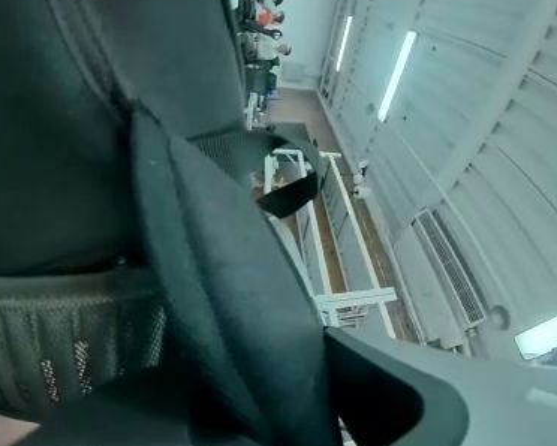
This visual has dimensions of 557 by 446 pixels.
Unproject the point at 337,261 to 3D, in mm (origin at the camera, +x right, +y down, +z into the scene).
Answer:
(699, 465, 2618)

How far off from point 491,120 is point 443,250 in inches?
53.17

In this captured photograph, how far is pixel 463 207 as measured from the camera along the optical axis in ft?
6.10

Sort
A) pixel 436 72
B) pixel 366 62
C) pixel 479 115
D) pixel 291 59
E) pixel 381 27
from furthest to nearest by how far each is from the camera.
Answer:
1. pixel 291 59
2. pixel 366 62
3. pixel 381 27
4. pixel 436 72
5. pixel 479 115

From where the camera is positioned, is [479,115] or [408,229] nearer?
[479,115]

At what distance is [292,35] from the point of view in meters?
4.42

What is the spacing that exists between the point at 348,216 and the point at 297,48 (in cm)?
469.1

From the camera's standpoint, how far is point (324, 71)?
469.7 cm

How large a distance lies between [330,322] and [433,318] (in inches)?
48.87

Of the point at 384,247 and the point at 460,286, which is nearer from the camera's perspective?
the point at 460,286

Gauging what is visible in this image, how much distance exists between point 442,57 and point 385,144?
1.64 m

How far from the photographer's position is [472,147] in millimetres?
1591

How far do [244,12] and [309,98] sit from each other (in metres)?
2.86

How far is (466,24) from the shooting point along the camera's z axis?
4.582ft

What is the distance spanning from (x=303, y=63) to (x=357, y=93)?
1.55m

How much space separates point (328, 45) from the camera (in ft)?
14.51

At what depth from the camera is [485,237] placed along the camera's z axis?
62.52 inches

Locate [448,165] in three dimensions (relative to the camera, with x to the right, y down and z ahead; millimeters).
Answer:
(1685, -580, 1820)

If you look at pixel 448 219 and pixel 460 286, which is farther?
pixel 448 219

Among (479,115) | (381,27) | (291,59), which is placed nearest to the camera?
(479,115)

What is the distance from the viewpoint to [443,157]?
6.910ft

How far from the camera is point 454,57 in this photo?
1692 mm

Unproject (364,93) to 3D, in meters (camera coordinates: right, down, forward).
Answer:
(1.673, -2.648, 3.932)
